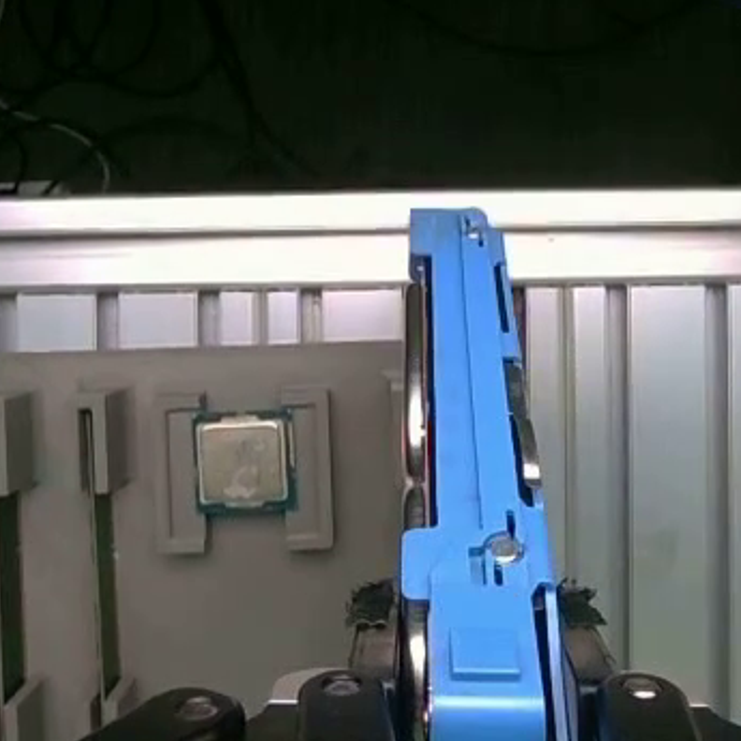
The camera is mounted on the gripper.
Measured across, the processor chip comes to 3.3 centimetres.
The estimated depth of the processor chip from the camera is 31.3 centimetres.
